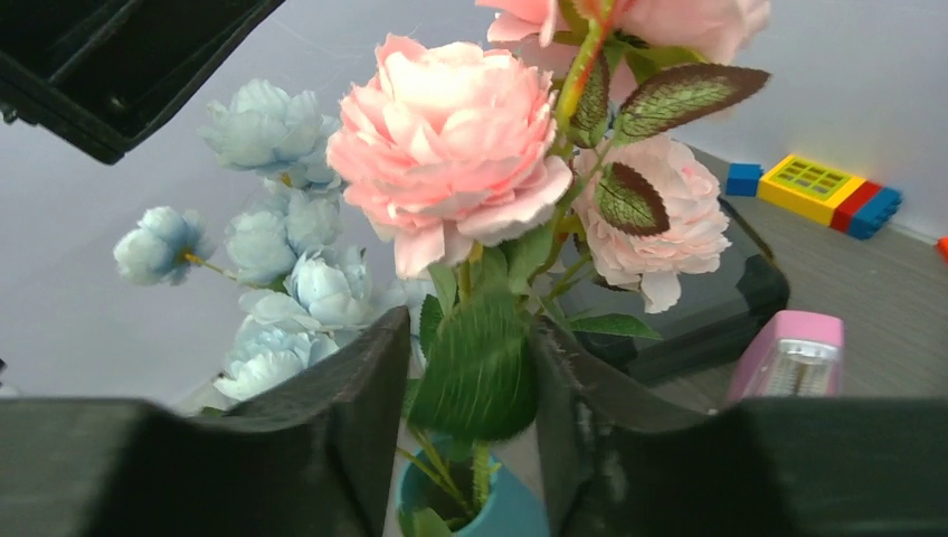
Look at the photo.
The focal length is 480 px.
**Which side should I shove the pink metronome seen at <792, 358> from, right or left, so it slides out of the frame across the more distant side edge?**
right

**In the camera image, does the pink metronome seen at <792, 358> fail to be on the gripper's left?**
yes

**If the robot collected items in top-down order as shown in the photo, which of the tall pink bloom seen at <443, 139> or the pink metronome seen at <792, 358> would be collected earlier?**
the tall pink bloom

